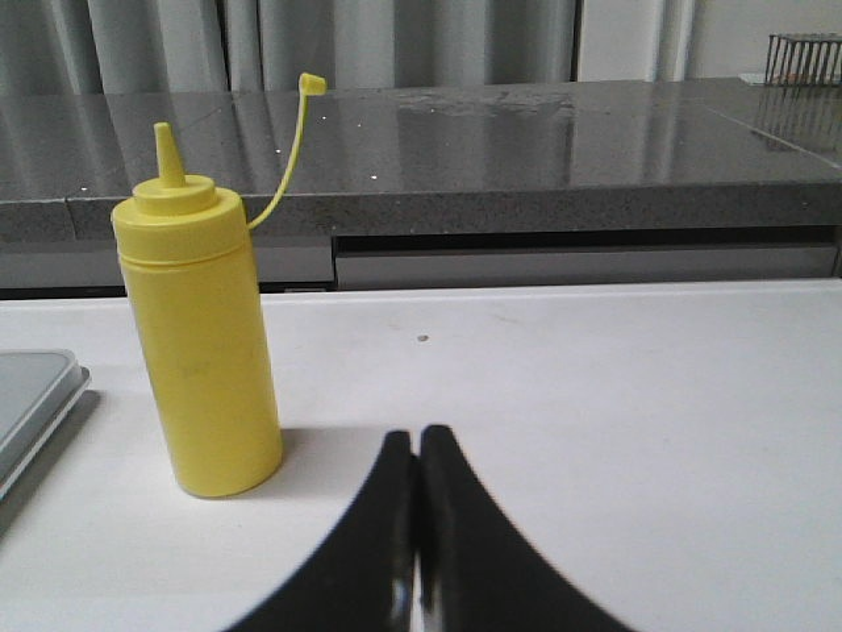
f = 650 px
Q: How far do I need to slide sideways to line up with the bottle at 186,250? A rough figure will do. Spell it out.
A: Left by eleven centimetres.
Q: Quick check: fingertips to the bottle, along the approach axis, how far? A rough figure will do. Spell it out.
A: Nineteen centimetres.
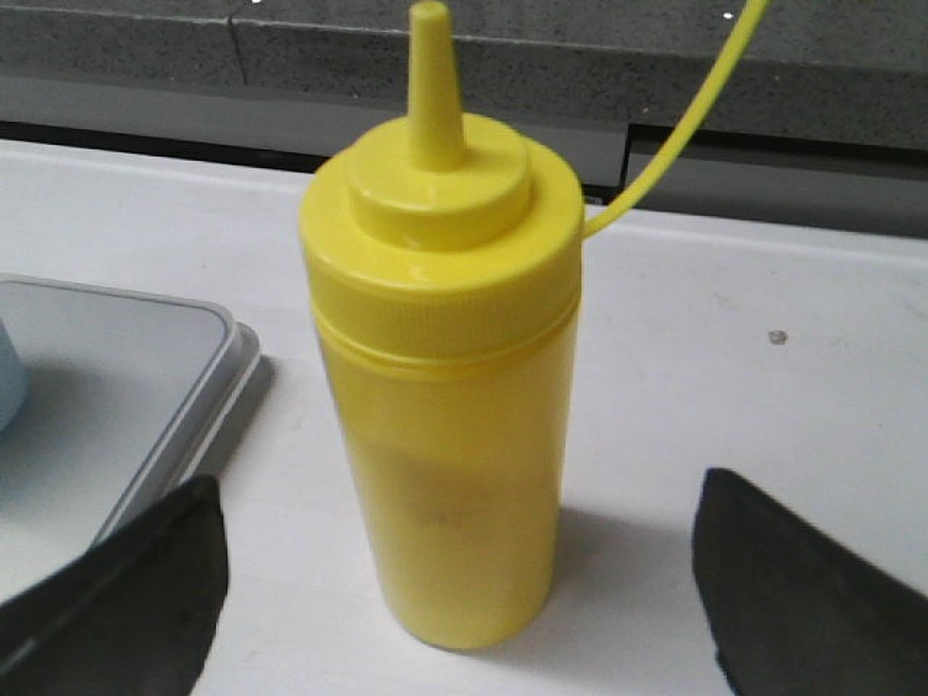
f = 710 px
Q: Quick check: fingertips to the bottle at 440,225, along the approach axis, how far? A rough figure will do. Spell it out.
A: Three centimetres.
